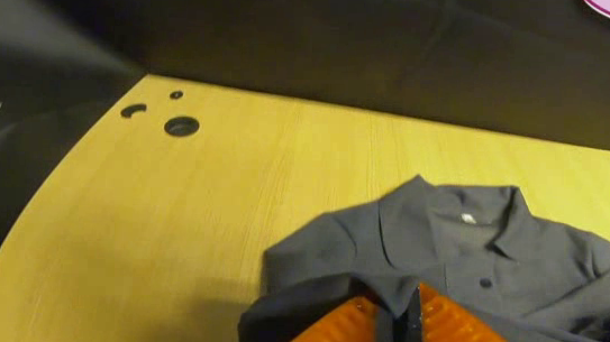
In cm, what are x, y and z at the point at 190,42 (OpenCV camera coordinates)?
(-18.9, -21.6, 50.9)

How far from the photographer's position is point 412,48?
17.35 inches

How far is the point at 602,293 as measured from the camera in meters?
0.30

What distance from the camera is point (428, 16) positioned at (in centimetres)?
38.4

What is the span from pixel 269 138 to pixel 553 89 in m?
0.44

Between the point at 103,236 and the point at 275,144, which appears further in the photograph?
the point at 275,144

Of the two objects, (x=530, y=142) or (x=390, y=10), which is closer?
(x=390, y=10)

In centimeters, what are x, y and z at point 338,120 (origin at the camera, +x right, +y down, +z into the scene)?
(5.4, -9.3, 57.9)

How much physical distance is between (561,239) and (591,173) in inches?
9.94

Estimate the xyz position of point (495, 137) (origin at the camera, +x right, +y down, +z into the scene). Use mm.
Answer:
(342, -65, 579)

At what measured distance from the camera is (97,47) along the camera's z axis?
0.49 metres

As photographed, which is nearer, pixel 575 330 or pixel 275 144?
pixel 575 330

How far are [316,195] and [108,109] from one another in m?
0.40

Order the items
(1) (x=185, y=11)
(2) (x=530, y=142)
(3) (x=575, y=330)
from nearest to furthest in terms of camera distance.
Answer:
(3) (x=575, y=330) < (1) (x=185, y=11) < (2) (x=530, y=142)

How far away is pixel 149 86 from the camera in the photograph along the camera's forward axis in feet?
2.00

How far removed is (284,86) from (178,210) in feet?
0.94

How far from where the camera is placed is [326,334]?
10.9 cm

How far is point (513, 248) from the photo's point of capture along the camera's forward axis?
1.234 ft

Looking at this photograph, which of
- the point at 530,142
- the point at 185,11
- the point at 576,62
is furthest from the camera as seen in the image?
the point at 530,142

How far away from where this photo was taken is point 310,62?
507mm

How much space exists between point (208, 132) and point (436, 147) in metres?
0.36

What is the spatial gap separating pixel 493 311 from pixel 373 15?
16.57 inches

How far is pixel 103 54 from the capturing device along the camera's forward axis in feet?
1.66
